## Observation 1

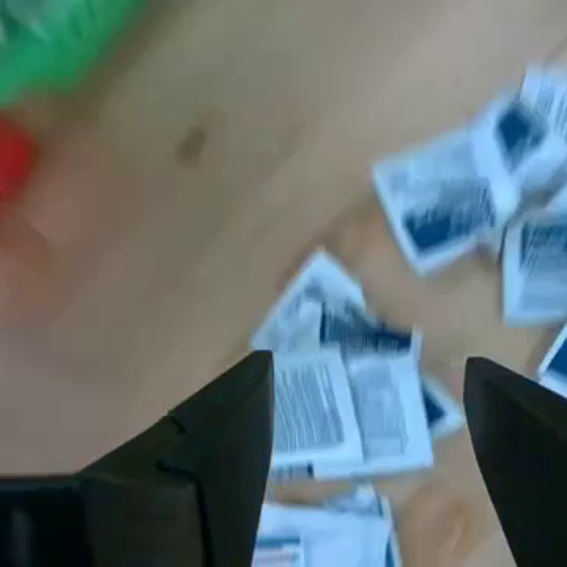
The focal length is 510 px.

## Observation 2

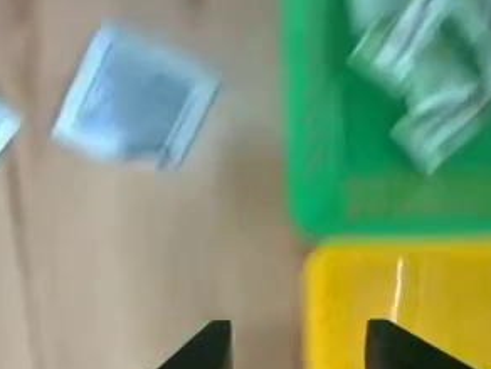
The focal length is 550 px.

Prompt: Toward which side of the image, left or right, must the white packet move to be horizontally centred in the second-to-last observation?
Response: left

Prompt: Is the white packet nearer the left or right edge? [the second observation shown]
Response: left

